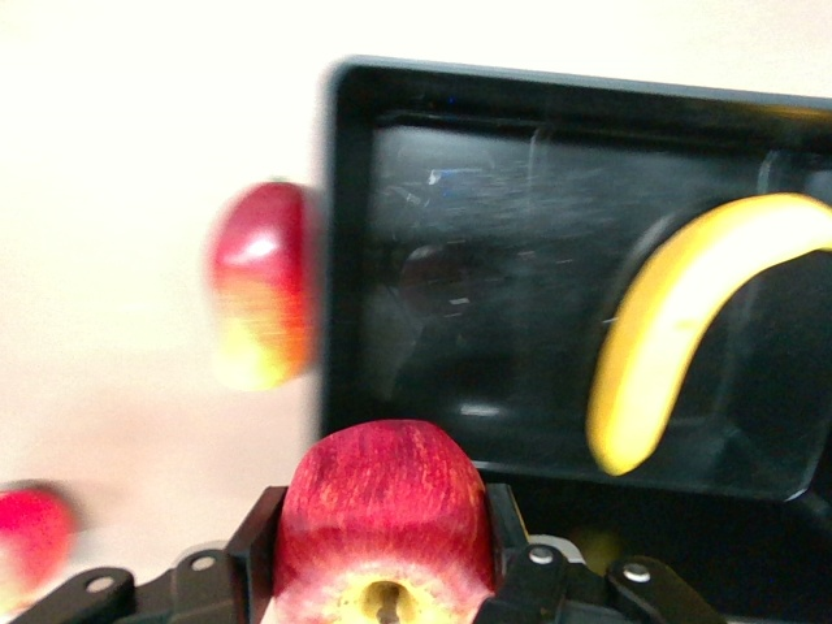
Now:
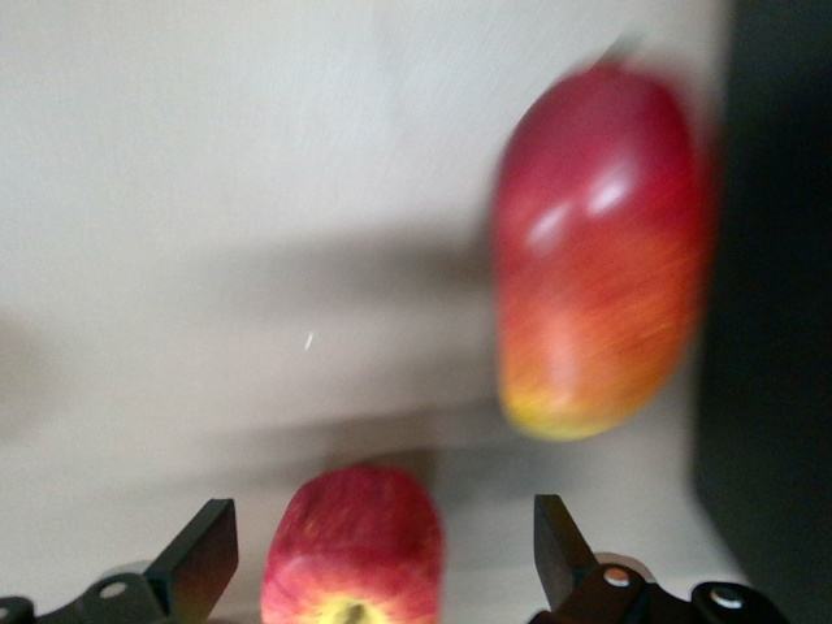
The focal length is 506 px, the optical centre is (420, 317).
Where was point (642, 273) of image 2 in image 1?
[265, 301]
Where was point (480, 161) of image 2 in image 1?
hidden
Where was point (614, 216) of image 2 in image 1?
[247, 270]
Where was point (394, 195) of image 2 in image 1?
[184, 229]
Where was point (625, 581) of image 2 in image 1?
on the gripper
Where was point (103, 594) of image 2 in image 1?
on the gripper
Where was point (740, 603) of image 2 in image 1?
on the gripper
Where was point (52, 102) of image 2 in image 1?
out of view
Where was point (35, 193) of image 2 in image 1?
out of view
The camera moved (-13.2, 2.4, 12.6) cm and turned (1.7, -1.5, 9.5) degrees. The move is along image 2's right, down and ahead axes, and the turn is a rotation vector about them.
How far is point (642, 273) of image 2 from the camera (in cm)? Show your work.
Same point in image 1: (265, 301)
Lens distortion: small
With the camera's turn undone = (265, 301) rotated by (-1.7, 1.5, -9.5) degrees = (280, 341)
Disparity in x = 280 - 642 = -362 px
Pixels from centre = 280 - 420 = -140 px
Depth = (focal length * move right - pixels from centre * move ahead) / disparity = (506 * (-13.2) - (-140) * 12.6) / (-362) = (-6679.2 - (-1764)) / (-362) = -4915.2 / (-362) = 13.6 cm
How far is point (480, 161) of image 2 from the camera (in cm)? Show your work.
Same point in image 1: hidden, so can't triangulate
Depth ≈ 17.9 cm
